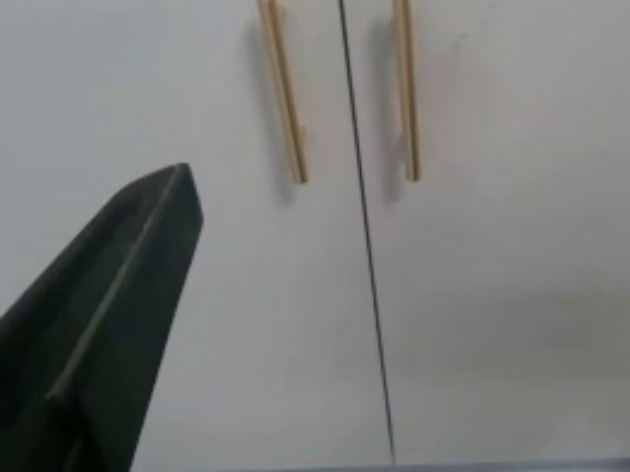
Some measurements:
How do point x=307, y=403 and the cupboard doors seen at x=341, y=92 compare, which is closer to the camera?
That would be the cupboard doors seen at x=341, y=92.

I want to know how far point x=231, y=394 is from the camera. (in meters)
About 0.728 m.

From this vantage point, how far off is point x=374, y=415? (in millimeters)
The depth is 741 mm.

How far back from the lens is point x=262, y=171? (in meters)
Point x=262, y=171 sits about 0.531 m away.

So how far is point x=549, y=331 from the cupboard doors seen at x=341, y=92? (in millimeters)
Roughly 289 mm in a straight line.

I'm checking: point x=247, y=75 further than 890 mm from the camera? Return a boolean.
false

